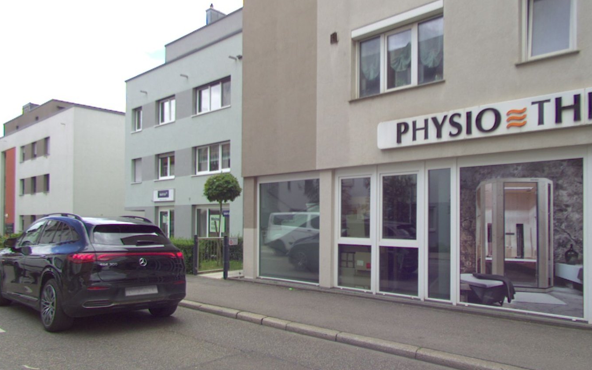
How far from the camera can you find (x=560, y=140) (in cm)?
634

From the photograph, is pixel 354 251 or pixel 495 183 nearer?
pixel 495 183

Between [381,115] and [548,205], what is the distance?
3.35 m

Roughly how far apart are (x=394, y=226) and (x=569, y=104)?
3.91 metres

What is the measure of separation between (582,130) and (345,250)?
4881 millimetres

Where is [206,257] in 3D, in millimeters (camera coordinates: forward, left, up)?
(6290, 1268, -1008)

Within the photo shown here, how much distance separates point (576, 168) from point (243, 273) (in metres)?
7.70

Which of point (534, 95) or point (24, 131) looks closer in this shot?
point (534, 95)

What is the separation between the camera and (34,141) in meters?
36.5

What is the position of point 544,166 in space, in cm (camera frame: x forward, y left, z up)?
(662, -382, 28)

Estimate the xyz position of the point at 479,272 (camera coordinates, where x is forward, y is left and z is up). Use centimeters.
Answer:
(726, -311, -145)

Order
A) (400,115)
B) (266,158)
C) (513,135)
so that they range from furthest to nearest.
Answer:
(266,158) → (400,115) → (513,135)

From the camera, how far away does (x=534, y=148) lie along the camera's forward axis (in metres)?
6.75

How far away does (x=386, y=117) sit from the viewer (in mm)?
8429

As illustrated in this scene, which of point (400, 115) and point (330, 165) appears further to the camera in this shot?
point (330, 165)

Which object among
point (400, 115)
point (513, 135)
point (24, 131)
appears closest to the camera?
point (513, 135)

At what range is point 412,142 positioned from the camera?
313 inches

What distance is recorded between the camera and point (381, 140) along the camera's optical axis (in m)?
8.37

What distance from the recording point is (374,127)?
8.60 m

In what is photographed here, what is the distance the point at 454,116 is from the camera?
736 centimetres

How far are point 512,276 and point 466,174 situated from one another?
179 centimetres

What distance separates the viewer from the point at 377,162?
856cm

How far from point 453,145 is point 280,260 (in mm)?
5833
